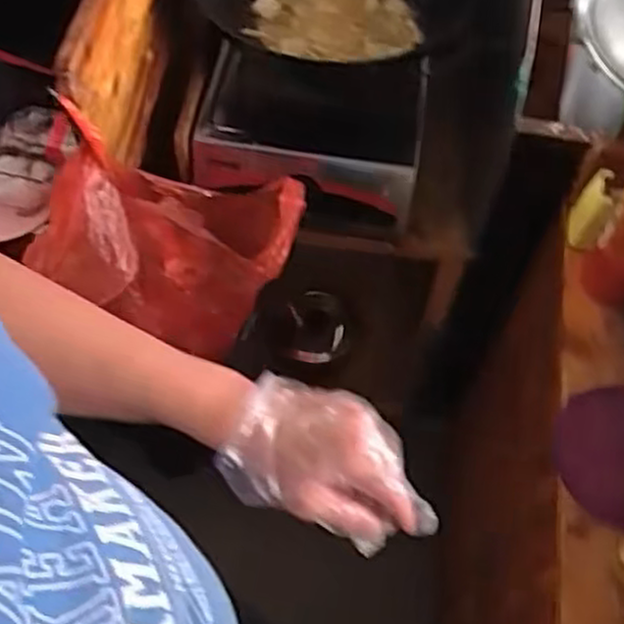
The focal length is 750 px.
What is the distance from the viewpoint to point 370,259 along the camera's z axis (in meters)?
1.449

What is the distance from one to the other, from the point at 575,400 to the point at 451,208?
39.8 centimetres

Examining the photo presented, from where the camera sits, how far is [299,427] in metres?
0.496

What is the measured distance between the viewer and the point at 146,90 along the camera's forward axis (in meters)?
0.942

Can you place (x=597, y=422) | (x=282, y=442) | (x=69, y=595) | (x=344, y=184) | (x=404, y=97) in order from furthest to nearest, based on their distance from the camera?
1. (x=344, y=184)
2. (x=404, y=97)
3. (x=597, y=422)
4. (x=282, y=442)
5. (x=69, y=595)

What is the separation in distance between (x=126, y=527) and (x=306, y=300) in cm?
118.9

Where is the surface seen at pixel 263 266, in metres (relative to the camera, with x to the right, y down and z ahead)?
(-0.050, -0.049, 0.822)

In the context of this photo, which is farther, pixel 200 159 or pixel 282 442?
pixel 200 159

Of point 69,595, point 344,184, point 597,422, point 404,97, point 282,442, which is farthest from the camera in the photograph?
point 344,184

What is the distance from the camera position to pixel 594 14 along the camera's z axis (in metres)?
0.961

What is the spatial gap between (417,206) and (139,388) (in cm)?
69.0

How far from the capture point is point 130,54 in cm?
87.3

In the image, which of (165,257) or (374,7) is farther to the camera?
(374,7)

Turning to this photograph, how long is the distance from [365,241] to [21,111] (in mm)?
468

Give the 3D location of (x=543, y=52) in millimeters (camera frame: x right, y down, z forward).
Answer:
(459, -512, 1474)

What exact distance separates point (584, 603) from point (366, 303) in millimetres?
908

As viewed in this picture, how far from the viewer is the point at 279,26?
38.50 inches

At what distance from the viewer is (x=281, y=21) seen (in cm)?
98.3

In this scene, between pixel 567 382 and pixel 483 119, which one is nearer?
pixel 567 382

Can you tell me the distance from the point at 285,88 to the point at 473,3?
10.34 inches

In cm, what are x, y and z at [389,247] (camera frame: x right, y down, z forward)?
(10.5, -8.6, 100.6)

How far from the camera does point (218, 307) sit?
868mm

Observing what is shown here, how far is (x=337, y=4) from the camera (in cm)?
97.7
